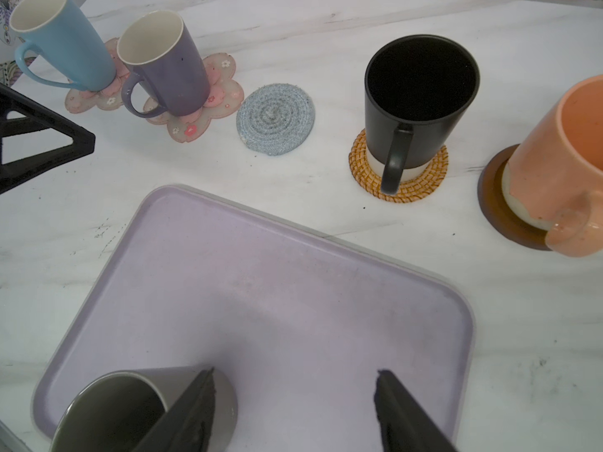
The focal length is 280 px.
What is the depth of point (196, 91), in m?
0.380
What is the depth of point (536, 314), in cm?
25.2
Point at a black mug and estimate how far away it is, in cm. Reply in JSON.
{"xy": [421, 75], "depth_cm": 26.6}
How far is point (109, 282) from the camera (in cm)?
32.8
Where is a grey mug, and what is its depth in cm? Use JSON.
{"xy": [171, 70], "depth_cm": 33.7}
